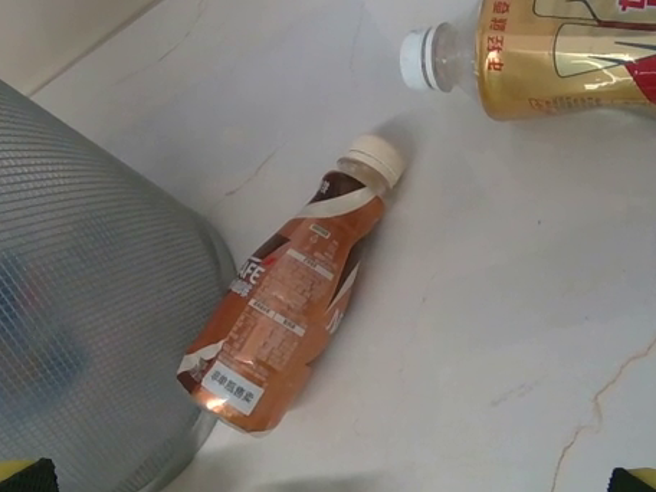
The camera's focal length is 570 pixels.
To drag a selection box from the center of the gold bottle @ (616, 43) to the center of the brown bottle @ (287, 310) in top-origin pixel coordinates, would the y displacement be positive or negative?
Positive
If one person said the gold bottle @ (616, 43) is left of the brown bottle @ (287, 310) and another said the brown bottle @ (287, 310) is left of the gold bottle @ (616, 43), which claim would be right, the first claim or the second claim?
The second claim
